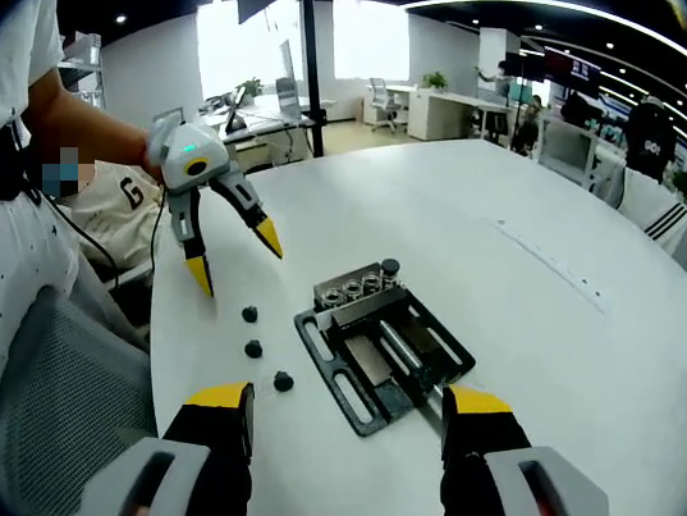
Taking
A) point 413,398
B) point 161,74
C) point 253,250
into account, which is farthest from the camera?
point 161,74

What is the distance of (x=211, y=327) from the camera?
11.41 inches

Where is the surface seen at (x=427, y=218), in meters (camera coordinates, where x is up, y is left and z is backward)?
(0.071, -0.151, -0.465)

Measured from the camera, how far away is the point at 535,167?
749 millimetres

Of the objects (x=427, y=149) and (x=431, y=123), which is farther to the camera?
(x=431, y=123)

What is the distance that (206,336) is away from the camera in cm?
27.9

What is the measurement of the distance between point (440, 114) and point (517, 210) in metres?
3.53

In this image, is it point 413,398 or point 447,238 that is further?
point 447,238

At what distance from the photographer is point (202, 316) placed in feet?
0.99

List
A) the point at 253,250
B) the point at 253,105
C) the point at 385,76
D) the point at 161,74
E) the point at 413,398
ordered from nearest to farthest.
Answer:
the point at 413,398 < the point at 253,250 < the point at 253,105 < the point at 161,74 < the point at 385,76

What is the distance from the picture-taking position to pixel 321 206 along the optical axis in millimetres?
503

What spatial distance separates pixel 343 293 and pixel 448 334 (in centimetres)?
12.4

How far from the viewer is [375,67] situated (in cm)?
393.3

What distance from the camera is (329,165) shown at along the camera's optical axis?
67.7 centimetres

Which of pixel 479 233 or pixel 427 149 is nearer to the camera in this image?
pixel 479 233

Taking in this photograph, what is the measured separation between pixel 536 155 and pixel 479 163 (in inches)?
51.07

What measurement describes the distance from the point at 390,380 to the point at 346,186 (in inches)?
17.51

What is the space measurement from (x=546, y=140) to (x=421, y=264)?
5.872ft

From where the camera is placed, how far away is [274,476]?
166mm

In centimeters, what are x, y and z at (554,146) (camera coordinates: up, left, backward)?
(74.4, -141.7, -129.9)

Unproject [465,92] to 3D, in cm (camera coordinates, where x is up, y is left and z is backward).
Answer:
(352.7, -261.1, -461.4)

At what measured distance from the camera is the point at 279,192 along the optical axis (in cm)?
56.2

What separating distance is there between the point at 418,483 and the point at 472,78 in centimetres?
649.1
